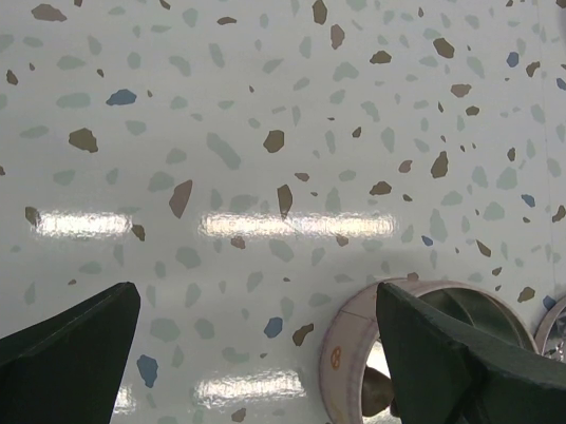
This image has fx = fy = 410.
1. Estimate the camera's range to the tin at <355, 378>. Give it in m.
About 0.244 meters from the camera.
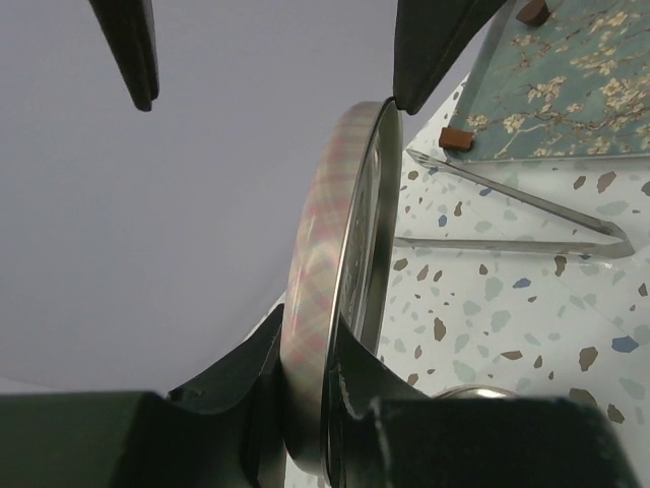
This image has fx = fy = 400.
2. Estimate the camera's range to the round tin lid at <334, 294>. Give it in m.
About 0.087 meters from the camera.
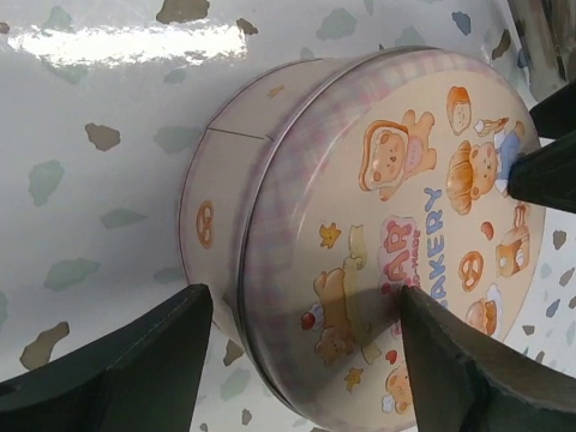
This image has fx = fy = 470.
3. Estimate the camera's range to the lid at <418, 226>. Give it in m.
About 0.143 meters from the camera.
